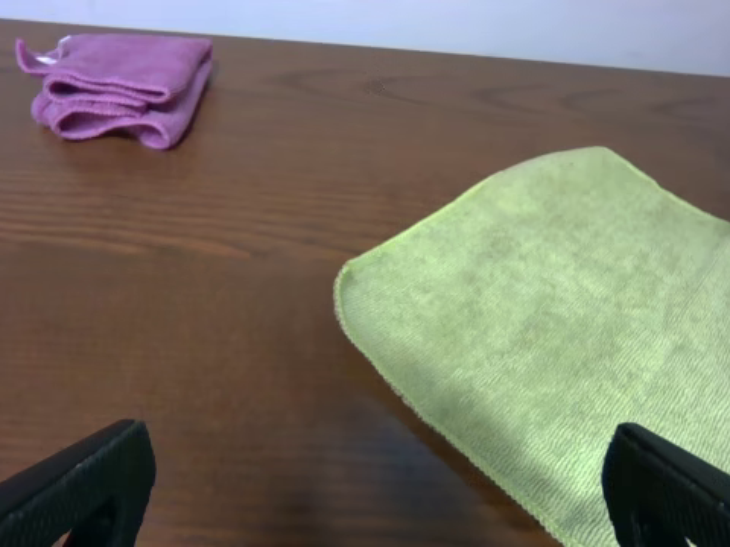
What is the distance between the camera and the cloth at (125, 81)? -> 365 millimetres
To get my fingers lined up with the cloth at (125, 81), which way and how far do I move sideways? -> Left 186 millimetres
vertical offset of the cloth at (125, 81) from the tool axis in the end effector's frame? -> Up 41 millimetres
